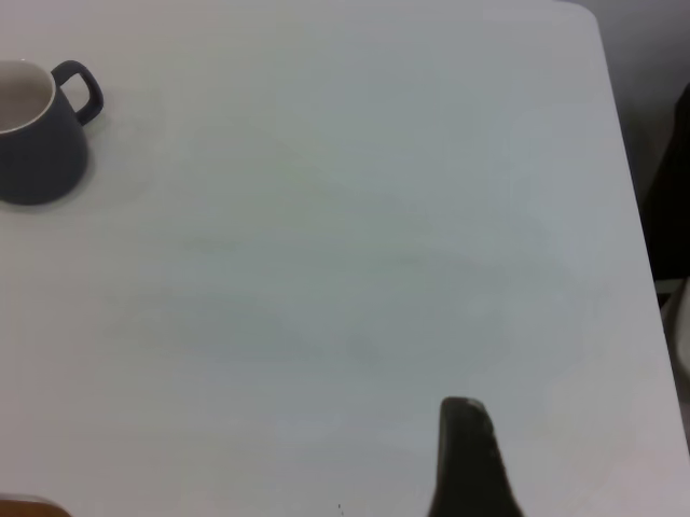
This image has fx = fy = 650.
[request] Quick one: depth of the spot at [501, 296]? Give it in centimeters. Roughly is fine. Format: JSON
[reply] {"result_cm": 52}
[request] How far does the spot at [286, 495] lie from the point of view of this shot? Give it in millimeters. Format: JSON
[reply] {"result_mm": 436}
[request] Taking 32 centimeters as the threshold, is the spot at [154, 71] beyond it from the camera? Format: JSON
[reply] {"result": true}
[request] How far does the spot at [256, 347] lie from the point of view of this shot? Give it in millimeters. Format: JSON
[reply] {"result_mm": 487}
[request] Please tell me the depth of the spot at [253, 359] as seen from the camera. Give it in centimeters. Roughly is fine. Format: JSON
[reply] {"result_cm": 48}
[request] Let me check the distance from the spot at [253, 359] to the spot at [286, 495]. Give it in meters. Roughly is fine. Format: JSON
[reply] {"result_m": 0.10}
